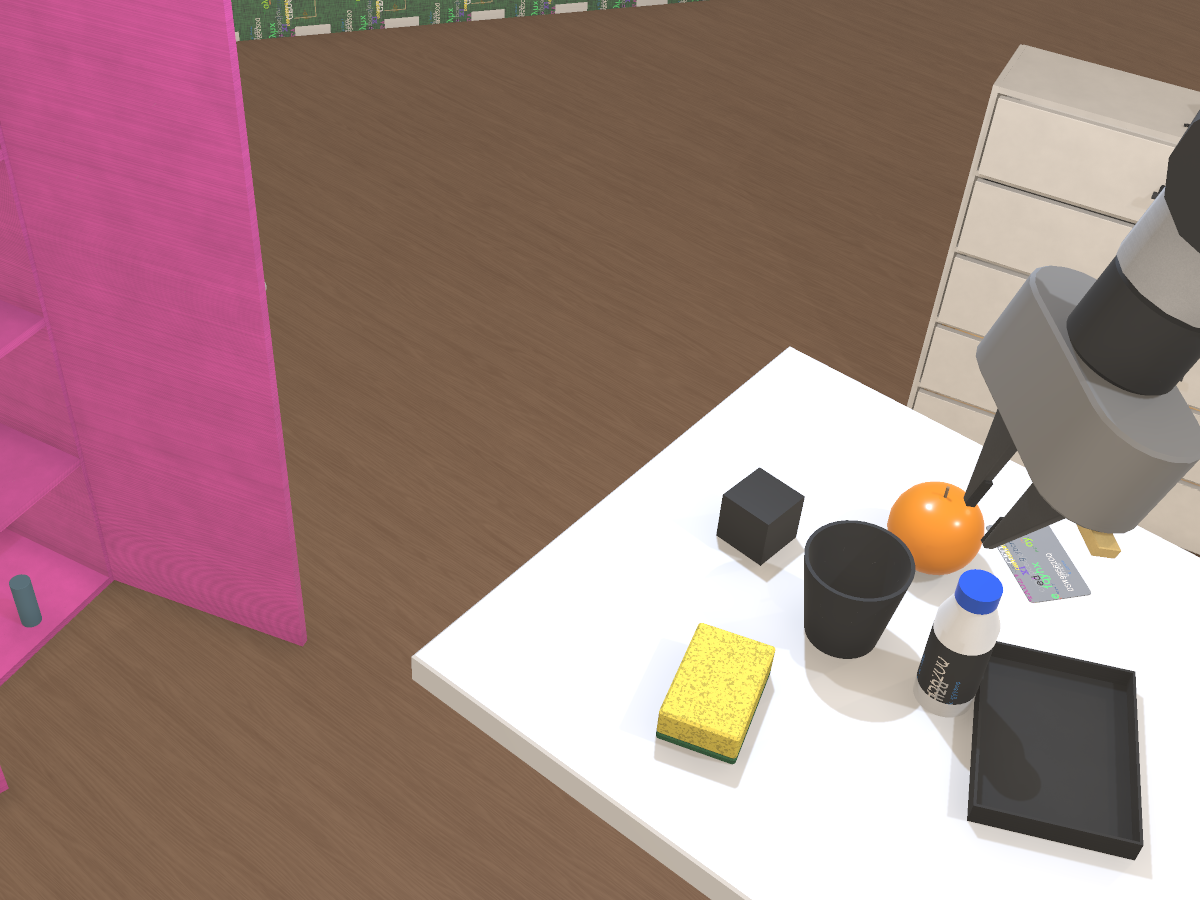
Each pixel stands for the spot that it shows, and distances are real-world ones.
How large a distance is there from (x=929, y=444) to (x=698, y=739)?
1.322 ft

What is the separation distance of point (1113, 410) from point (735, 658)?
1.608ft

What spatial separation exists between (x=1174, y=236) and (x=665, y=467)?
691mm

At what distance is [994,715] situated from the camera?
1039 mm

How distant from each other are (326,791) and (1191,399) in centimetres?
146.2

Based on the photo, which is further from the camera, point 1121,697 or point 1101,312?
point 1121,697

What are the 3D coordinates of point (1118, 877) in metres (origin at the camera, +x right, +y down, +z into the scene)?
(0.343, 0.283, 0.949)

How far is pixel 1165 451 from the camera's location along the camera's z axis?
0.574 m

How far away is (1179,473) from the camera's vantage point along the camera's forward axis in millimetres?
582

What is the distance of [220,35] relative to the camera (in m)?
1.523

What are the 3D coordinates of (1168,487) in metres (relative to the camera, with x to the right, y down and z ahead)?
(0.233, 0.015, 0.589)

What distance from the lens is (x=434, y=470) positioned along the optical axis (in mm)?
2504

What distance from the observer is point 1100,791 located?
39.19 inches

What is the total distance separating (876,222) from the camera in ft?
10.414

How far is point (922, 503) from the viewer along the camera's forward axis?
1.108 metres

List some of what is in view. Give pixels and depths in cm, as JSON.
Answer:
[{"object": "sponge", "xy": [715, 693], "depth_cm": 100.4}, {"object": "cube", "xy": [760, 516], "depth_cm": 111.4}]

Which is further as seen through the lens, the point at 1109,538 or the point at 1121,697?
the point at 1121,697

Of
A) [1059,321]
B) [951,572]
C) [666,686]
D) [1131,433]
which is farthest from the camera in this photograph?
[951,572]
